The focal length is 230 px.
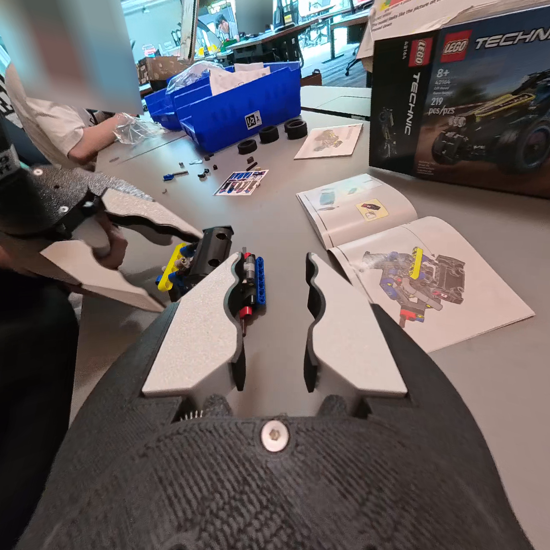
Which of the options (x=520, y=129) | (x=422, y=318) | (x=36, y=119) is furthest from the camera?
(x=36, y=119)

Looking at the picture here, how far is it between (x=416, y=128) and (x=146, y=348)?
34.3cm

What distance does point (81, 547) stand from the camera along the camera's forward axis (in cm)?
3.6

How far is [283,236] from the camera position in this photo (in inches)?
11.43

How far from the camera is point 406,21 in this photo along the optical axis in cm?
32.8

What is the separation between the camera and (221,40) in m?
3.637

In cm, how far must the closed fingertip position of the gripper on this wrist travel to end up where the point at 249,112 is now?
54.6

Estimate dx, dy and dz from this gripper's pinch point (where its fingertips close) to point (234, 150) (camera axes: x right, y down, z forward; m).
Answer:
(-0.096, -0.281, 0.394)

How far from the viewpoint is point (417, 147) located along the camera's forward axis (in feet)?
0.921

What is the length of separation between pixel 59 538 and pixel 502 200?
36.5 cm

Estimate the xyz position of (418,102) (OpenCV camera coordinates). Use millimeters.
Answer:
(156, -188, 251)

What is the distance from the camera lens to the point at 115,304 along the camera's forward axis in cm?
27.8

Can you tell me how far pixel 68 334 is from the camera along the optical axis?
0.898 feet

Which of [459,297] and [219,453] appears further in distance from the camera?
[459,297]

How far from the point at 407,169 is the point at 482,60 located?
4.49 inches

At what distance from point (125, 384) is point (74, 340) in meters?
0.290

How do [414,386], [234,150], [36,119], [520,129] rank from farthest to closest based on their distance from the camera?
[36,119] > [234,150] > [520,129] > [414,386]

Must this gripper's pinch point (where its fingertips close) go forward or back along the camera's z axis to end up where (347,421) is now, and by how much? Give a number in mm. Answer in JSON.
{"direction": "back", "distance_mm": 101}

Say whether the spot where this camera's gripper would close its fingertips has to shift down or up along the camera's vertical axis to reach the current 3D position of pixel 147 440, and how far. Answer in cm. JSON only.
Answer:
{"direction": "down", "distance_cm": 4.9}

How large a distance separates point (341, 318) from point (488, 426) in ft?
0.426

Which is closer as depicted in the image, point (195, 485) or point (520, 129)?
point (195, 485)

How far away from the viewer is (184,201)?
0.422m

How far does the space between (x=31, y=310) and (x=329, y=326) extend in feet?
1.171

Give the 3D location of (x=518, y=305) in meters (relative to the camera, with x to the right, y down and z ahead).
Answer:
(0.177, 0.022, 0.168)

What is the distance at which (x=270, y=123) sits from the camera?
58.8cm

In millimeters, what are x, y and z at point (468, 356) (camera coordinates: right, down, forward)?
(132, 56, 158)

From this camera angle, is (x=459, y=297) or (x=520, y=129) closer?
(x=459, y=297)
